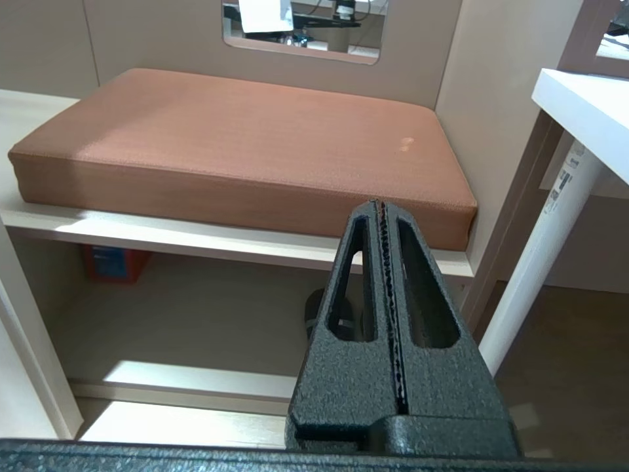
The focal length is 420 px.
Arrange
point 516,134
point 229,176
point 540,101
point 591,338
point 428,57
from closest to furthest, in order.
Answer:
point 540,101, point 516,134, point 229,176, point 428,57, point 591,338

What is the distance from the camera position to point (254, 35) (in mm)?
930

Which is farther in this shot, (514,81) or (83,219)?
(83,219)

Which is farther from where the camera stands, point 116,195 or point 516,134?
point 116,195

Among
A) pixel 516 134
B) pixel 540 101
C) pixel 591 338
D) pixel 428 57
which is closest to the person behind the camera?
pixel 540 101

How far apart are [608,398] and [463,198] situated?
2.437ft

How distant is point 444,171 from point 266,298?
20.87 inches

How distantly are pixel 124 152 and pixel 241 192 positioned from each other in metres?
0.18

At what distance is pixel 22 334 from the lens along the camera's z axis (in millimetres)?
622

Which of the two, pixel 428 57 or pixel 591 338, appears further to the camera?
pixel 591 338

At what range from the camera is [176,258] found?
3.654ft

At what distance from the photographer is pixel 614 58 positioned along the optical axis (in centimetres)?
44.1

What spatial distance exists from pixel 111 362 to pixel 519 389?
90.8cm

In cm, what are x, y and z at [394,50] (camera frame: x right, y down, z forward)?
(17.7, -41.0, 92.2)

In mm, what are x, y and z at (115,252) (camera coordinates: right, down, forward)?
(-452, 38, 987)

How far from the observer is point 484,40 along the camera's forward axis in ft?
2.26

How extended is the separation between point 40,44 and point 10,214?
20.88 inches

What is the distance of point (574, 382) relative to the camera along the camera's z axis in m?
0.99

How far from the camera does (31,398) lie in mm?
693

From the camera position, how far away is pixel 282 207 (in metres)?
0.64

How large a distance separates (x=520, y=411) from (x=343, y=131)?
740 millimetres

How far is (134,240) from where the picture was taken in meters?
0.63

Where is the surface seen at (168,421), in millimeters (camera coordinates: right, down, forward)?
(-282, 358, 830)
